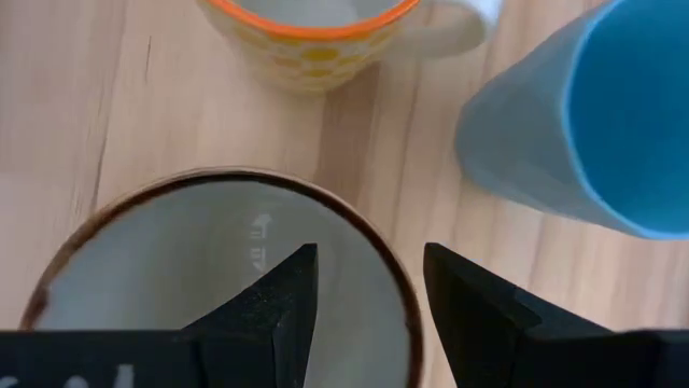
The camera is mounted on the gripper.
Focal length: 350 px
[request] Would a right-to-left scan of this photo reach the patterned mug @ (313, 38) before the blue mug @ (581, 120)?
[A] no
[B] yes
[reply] A
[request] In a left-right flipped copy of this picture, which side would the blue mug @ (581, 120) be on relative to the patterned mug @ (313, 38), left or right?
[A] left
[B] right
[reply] A
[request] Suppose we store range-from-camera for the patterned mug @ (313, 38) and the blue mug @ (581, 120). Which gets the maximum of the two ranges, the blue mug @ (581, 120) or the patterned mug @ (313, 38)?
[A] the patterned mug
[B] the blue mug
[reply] B
